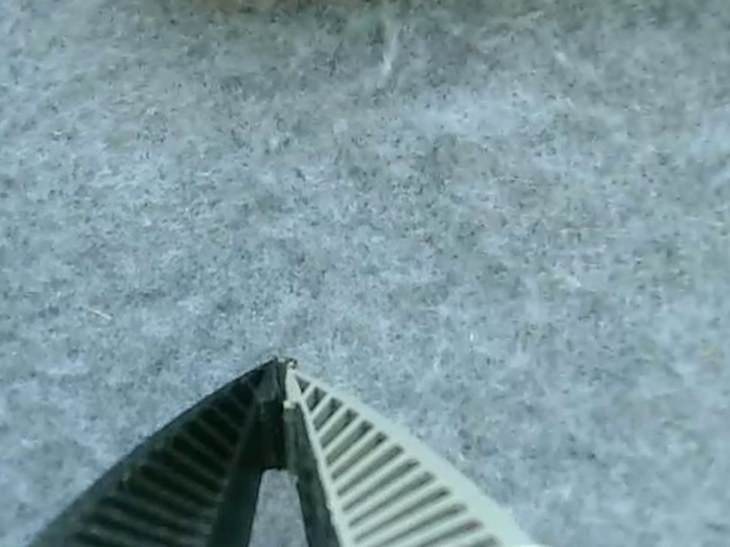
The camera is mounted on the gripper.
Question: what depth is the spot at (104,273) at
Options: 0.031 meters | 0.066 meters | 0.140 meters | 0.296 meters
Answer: 0.140 meters

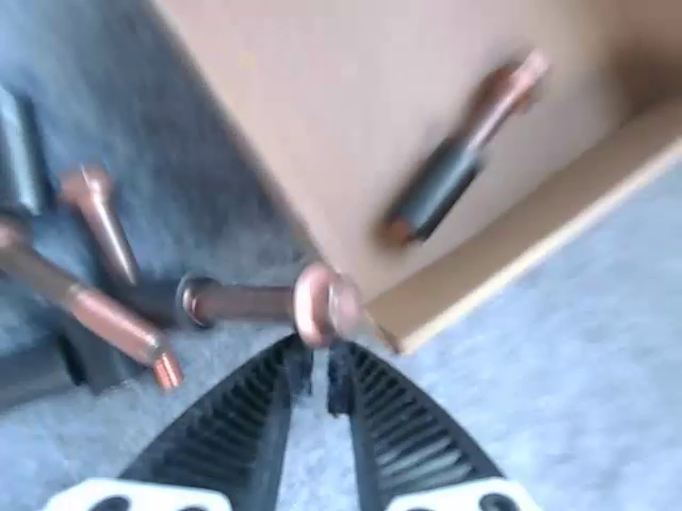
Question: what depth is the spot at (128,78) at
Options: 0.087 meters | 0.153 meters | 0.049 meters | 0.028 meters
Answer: 0.153 meters

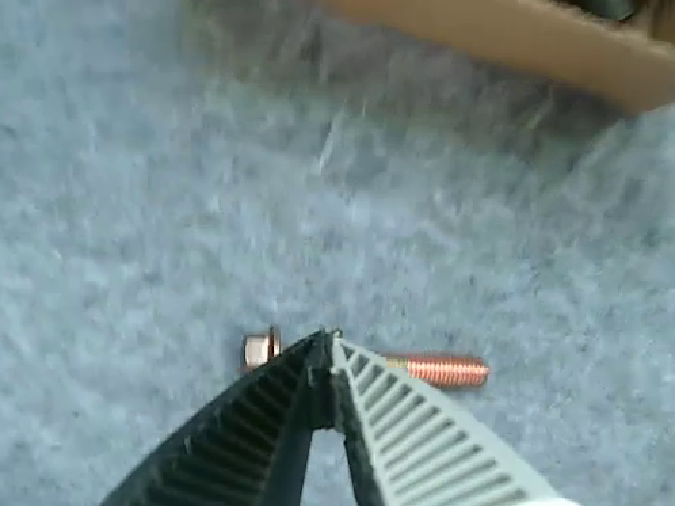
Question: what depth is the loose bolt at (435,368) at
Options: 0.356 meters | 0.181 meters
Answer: 0.181 meters

